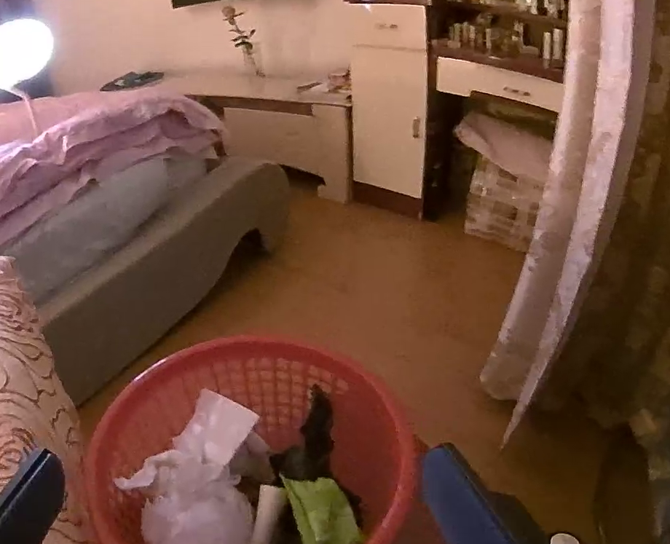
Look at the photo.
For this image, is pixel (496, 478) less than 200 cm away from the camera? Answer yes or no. Yes
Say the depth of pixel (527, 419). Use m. 0.914 m
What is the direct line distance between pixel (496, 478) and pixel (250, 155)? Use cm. 157.2 cm
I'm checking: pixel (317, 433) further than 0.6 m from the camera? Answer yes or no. No
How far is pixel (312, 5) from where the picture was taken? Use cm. 180.1 cm
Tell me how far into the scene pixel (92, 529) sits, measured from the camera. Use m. 0.197 m
